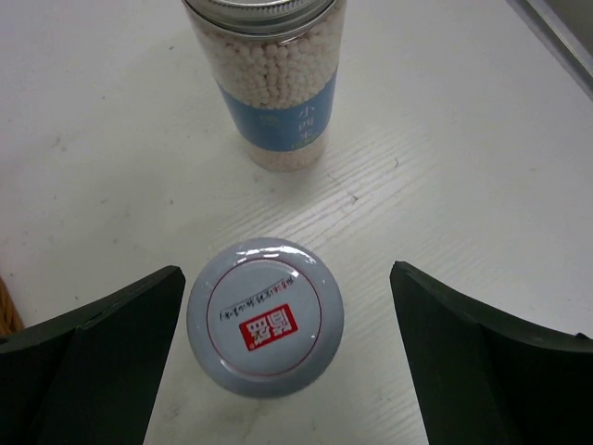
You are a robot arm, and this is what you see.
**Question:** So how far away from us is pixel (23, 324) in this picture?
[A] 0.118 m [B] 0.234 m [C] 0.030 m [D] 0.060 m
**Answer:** [B]

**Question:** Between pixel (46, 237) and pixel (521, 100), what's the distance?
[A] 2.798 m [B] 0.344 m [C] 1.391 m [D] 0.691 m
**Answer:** [B]

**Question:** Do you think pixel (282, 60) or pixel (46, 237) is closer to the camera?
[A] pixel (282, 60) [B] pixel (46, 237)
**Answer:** [A]

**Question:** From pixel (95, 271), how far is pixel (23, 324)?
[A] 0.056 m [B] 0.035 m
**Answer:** [A]

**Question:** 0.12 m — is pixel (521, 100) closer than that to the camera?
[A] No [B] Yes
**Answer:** [A]

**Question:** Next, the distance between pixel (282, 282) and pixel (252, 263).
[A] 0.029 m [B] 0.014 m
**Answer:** [B]

